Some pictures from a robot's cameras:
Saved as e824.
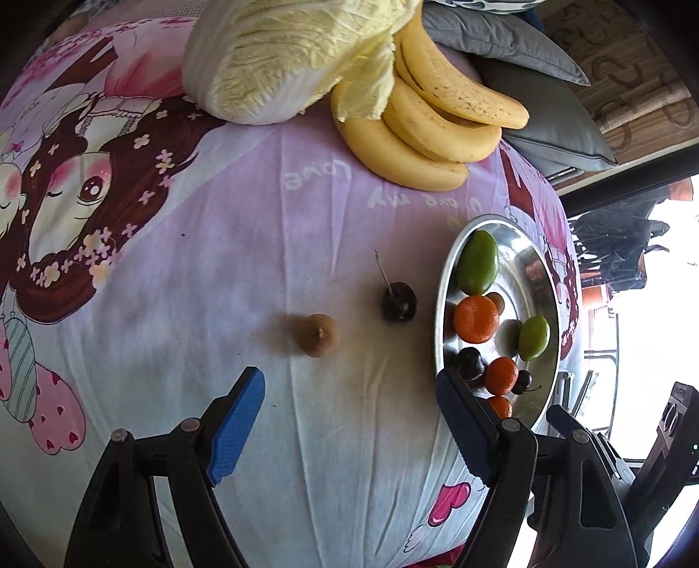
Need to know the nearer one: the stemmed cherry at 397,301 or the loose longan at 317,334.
loose longan
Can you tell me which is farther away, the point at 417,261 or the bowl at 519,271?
bowl at 519,271
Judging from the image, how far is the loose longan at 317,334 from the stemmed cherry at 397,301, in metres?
0.061
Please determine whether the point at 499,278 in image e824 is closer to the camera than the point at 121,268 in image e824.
No.
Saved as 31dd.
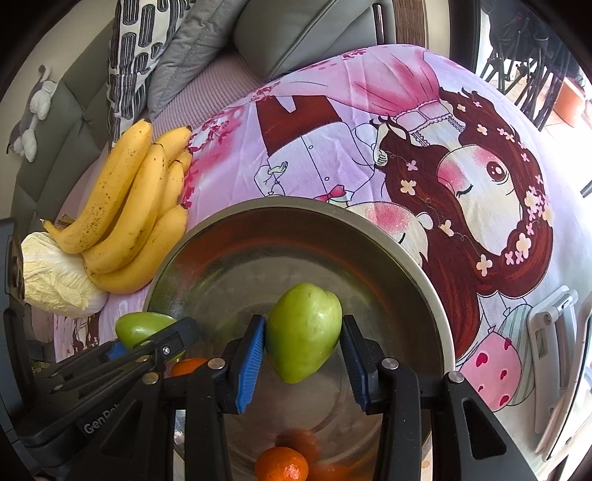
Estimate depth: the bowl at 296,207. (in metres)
0.139
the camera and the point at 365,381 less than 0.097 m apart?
Yes.
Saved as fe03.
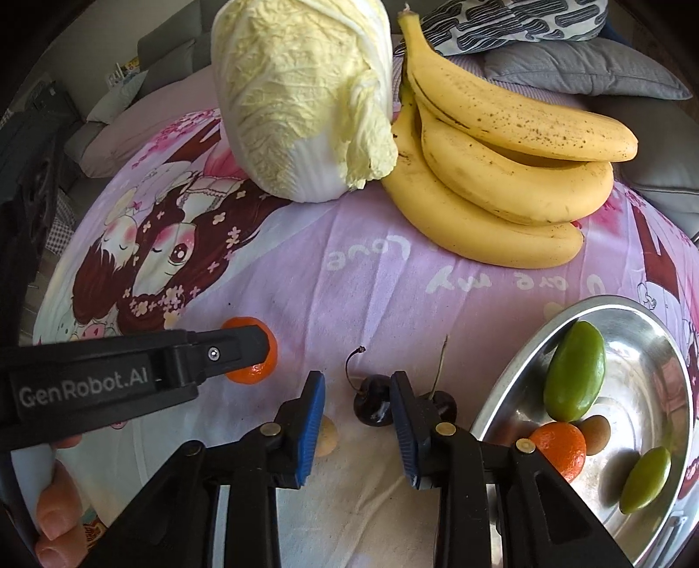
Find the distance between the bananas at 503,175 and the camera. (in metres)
0.120
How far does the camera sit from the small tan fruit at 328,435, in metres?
0.127
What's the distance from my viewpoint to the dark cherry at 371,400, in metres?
0.130
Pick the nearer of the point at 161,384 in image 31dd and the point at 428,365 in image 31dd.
point at 161,384 in image 31dd
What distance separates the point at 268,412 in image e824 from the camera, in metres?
0.147
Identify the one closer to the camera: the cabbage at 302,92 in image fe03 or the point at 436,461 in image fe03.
point at 436,461 in image fe03
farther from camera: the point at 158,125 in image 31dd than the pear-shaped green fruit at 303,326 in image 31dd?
Yes.
